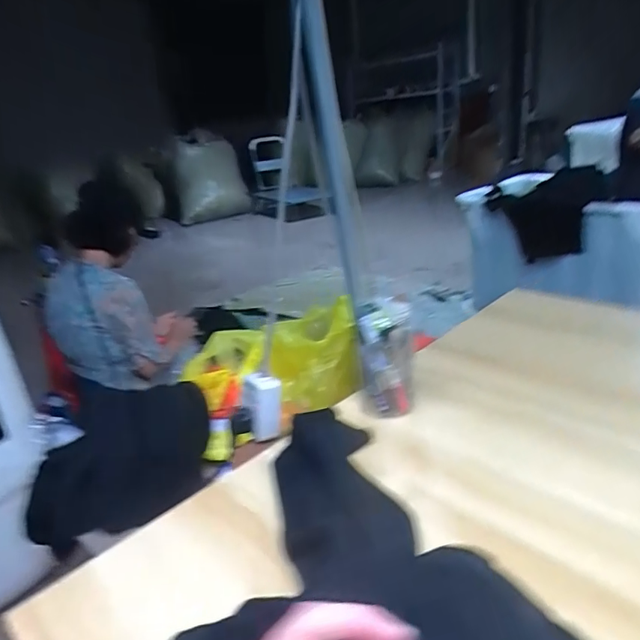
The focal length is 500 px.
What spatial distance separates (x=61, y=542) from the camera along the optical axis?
2.819ft

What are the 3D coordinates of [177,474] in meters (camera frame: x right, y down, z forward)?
(-0.255, 0.278, 0.889)

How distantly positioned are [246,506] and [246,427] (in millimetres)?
183

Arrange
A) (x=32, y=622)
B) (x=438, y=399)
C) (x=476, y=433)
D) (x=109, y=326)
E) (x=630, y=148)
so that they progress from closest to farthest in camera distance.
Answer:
(x=32, y=622)
(x=476, y=433)
(x=438, y=399)
(x=109, y=326)
(x=630, y=148)

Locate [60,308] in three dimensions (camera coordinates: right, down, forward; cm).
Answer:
(-81.2, -3.6, 155.0)

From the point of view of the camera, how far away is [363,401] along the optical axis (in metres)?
0.709

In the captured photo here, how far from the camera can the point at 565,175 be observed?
2199 mm

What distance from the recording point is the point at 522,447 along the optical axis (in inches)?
23.07

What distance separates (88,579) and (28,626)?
0.056 meters

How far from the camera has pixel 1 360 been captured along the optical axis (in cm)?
113.6

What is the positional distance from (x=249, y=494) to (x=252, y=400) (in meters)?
0.175

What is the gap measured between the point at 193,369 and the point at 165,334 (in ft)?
2.985

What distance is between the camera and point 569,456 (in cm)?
57.0

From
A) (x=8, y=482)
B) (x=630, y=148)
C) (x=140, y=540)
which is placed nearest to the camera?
(x=140, y=540)

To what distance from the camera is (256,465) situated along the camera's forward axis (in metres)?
0.602

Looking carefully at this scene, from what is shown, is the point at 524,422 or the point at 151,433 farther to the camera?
the point at 151,433

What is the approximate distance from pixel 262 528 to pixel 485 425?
0.306 meters

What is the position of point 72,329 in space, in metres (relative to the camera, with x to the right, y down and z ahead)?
(-0.736, 0.028, 1.472)

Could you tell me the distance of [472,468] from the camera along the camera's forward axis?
0.557 m

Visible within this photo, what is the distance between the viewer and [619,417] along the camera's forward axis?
0.614m

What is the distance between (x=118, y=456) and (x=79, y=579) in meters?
0.460

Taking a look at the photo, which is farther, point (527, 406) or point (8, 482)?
point (8, 482)

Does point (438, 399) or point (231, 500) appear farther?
point (438, 399)
